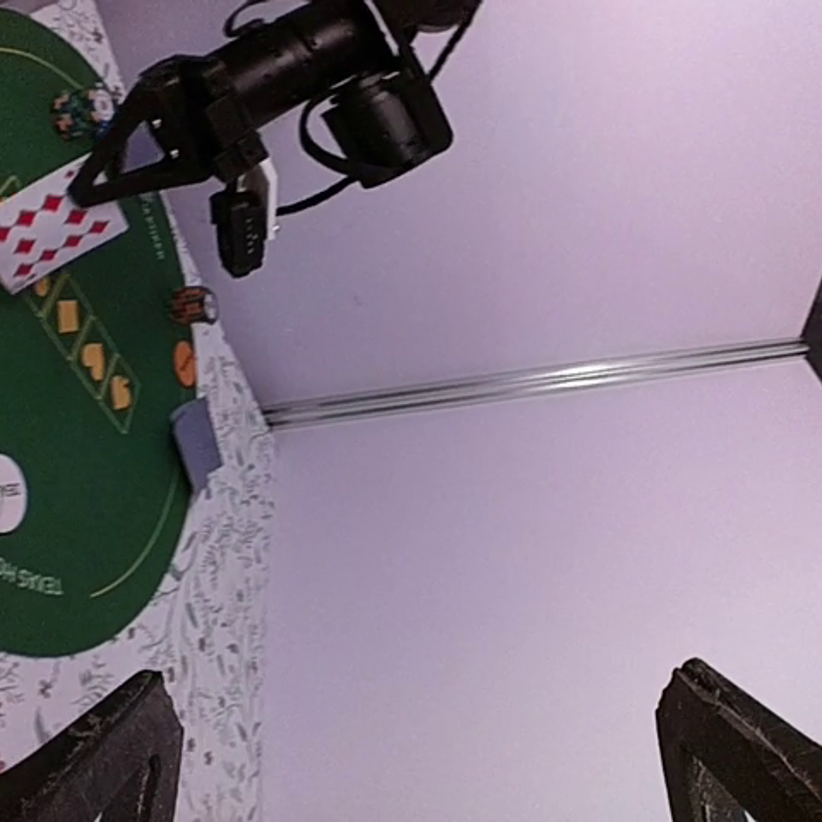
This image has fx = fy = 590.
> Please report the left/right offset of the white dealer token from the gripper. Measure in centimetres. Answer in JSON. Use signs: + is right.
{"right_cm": -24.5}
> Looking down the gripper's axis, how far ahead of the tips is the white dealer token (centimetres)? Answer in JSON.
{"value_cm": 17.6}
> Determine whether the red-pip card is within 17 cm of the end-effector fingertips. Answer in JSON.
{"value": false}
